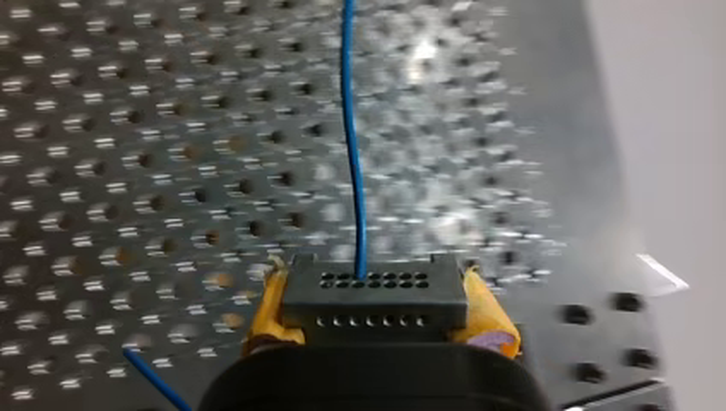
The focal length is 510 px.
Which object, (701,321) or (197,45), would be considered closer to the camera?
(197,45)

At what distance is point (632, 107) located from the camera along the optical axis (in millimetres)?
274

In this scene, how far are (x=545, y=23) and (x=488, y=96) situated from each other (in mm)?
48

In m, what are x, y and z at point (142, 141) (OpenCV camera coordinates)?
(-0.099, -0.035, 0.230)

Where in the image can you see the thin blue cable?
[353, 146]

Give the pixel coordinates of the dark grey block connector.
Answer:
[374, 297]

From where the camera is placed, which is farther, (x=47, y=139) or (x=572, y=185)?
(x=572, y=185)

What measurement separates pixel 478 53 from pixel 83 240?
8.00 inches

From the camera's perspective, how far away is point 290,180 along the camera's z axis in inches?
9.47

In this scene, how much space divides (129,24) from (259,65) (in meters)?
0.058

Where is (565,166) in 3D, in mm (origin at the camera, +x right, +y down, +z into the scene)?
(102, -27, 262)

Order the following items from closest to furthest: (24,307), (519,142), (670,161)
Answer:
(24,307)
(519,142)
(670,161)

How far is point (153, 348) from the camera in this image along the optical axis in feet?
0.759

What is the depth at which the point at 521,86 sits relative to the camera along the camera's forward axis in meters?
0.259

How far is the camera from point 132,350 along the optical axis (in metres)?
0.230

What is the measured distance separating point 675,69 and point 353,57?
6.86 inches

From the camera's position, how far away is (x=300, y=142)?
24.1cm

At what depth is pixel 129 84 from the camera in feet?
0.753

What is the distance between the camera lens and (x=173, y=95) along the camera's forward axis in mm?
232
